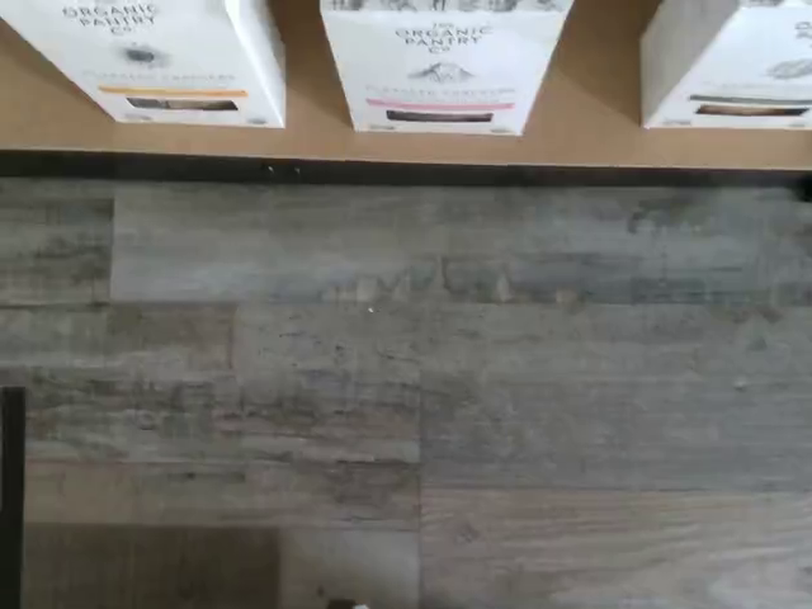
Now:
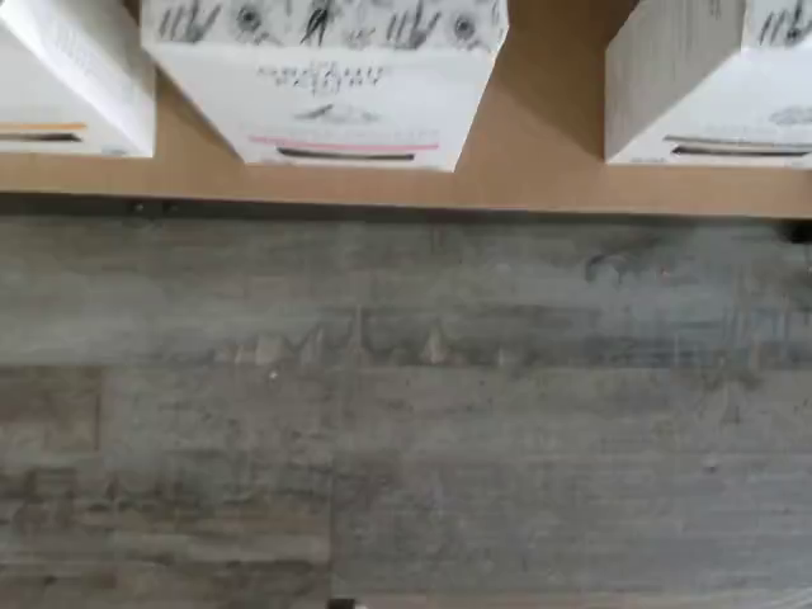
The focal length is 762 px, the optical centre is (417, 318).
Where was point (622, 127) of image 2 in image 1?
[655, 93]
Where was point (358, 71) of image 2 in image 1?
[466, 31]
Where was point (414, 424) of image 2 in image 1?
[486, 350]
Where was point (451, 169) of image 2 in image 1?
[518, 132]
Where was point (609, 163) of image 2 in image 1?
[646, 127]
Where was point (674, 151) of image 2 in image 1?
[697, 112]
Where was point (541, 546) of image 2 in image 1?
[594, 452]
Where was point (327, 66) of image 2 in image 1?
[445, 27]
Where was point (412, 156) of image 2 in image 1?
[491, 117]
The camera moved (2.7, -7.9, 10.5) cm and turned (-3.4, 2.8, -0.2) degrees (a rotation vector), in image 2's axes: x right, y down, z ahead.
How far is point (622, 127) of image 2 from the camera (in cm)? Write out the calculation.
Match in image 1: (655, 93)
Lens distortion: small
Corrected for the turn = (655, 93) rotated by (3.4, -2.8, 0.2) degrees = (620, 47)
Disparity in y = 47 - 127 = -80 px
Pixels from centre = 47 - 318 = -271 px
Depth = (focal length × move down - pixels from centre × move ahead) / disparity = (762 × (-7.9) - (-271) × 10.5) / (-80) = (-6019.8 - (-2845.5)) / (-80) = -3174.3 / (-80) = 39.7 cm
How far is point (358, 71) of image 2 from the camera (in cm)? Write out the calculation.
Match in image 1: (466, 31)
Lens distortion: small
Corrected for the turn = (466, 31) rotated by (3.4, -2.8, 0.2) degrees = (431, -21)
Disparity in y = -21 - 71 = -92 px
Pixels from centre = -21 - 318 = -339 px
Depth = (focal length × move down - pixels from centre × move ahead) / disparity = (762 × (-7.9) - (-339) × 10.5) / (-92) = (-6019.8 - (-3559.5)) / (-92) = -2460.3 / (-92) = 26.7 cm
